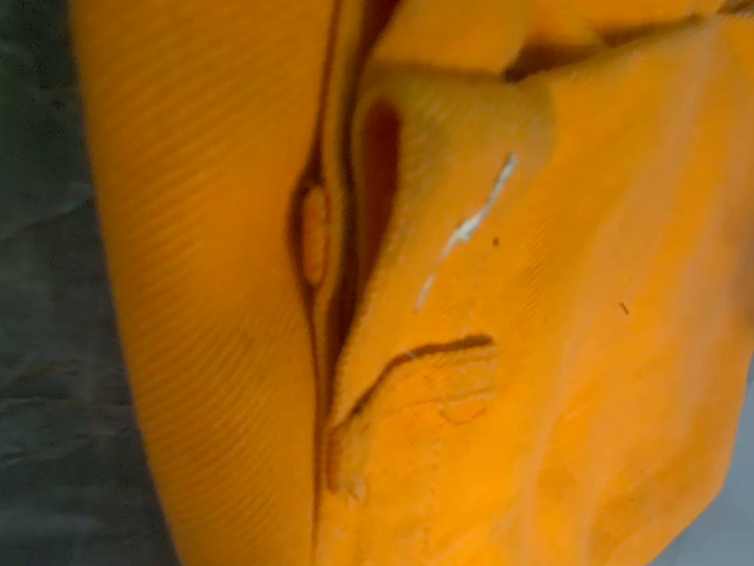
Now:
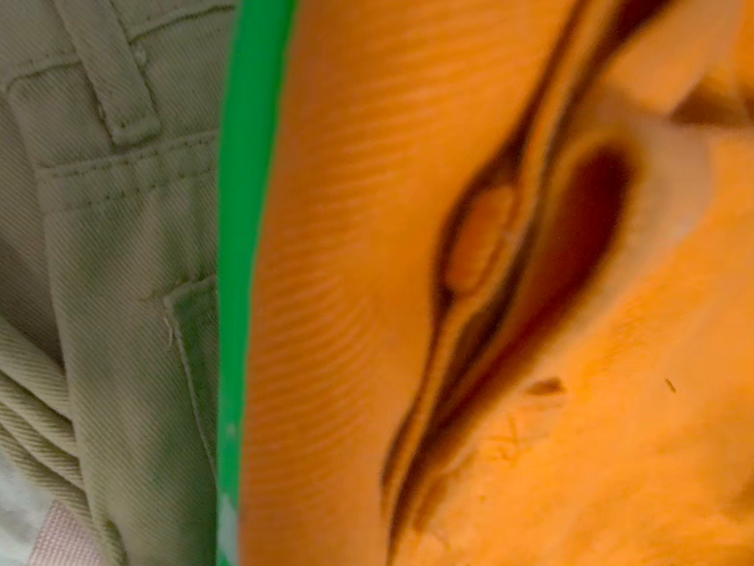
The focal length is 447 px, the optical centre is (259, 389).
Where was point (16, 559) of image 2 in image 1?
out of view
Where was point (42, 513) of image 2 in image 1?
out of view
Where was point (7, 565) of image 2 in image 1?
out of view
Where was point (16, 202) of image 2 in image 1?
out of view
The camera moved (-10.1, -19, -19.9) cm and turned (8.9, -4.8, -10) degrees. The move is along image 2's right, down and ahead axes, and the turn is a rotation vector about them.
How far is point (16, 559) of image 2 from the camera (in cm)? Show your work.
Same point in image 1: out of view, so can't triangulate
Depth by eye ≈ 15.5 cm
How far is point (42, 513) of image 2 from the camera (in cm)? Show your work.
Same point in image 1: out of view, so can't triangulate
Depth by eye ≈ 15.3 cm
